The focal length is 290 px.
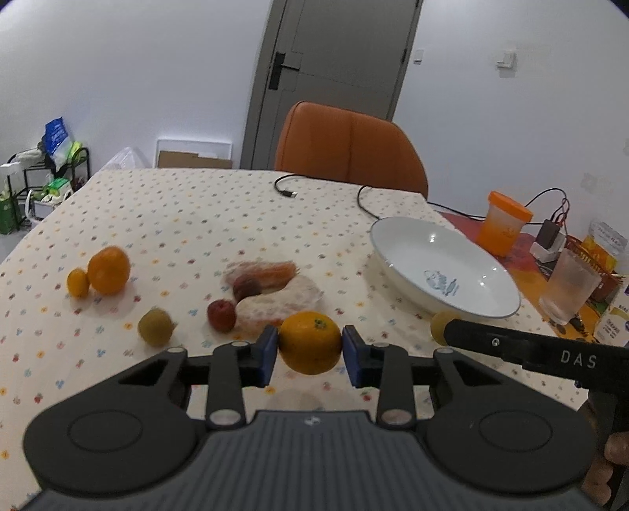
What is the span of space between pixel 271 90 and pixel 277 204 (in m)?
1.354

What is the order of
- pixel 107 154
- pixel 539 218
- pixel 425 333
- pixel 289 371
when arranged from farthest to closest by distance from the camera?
pixel 107 154, pixel 539 218, pixel 425 333, pixel 289 371

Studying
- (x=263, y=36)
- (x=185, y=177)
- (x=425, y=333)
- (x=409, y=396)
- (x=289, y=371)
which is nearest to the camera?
(x=409, y=396)

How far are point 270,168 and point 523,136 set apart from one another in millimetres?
1378

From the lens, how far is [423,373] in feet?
0.303

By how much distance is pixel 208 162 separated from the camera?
5.029ft

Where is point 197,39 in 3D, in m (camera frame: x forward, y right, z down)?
(1.163, -0.633, -1.222)

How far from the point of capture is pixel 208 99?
54.72 inches

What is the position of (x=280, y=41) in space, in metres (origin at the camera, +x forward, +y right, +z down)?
(1.277, -0.181, -1.225)

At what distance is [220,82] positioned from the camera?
4.442ft

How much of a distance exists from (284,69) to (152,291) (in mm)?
1601

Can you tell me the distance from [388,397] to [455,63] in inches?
63.04

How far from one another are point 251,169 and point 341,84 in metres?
0.751

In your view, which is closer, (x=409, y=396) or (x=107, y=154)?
(x=409, y=396)

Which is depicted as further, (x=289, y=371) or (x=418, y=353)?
(x=418, y=353)

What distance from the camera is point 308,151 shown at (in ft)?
2.062

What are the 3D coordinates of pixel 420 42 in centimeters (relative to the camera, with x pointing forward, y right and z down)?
(130.9, 65.2, -132.5)

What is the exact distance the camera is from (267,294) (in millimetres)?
258

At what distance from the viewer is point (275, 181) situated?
508 millimetres

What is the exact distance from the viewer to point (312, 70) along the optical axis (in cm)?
141.9

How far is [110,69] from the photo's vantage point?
1089 millimetres

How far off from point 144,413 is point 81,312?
199 mm

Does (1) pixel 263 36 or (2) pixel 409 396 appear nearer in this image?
(2) pixel 409 396
